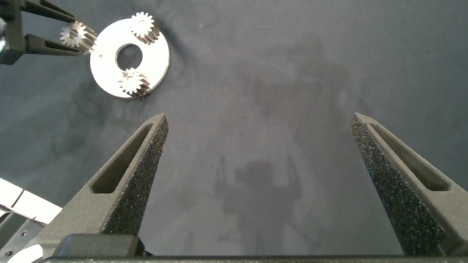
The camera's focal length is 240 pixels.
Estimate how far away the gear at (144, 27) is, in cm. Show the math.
True size ≈ 3.8 cm
Endpoints: (136, 36), (153, 19)
Size in the image = √((153 − 136)² + (36 − 19)²) = 24 px
Depth = focal length × true size / size in the image = 240 × 3.8 / 24 = 38.0 cm
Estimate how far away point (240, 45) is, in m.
0.393
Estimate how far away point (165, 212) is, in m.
0.380
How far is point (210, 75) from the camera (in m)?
0.393
